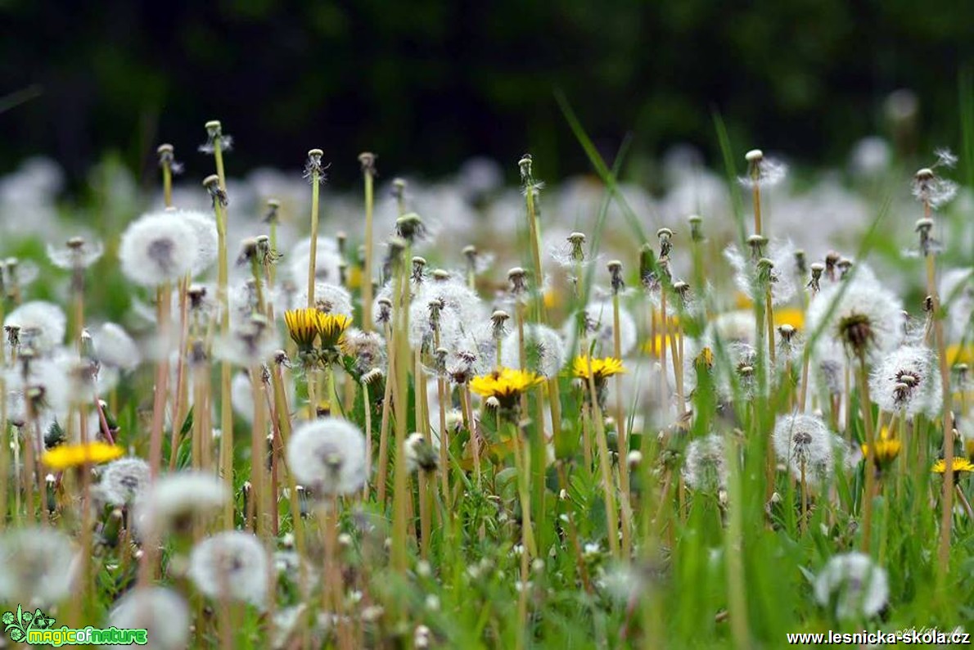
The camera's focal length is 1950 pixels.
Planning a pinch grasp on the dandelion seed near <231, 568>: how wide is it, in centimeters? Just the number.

3.8

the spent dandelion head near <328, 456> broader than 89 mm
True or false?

False

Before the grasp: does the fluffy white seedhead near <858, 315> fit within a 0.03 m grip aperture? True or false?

False

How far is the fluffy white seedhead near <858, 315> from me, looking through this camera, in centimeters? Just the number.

102.6

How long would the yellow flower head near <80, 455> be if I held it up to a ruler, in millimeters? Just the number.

44

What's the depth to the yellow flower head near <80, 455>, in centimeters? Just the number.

101.6

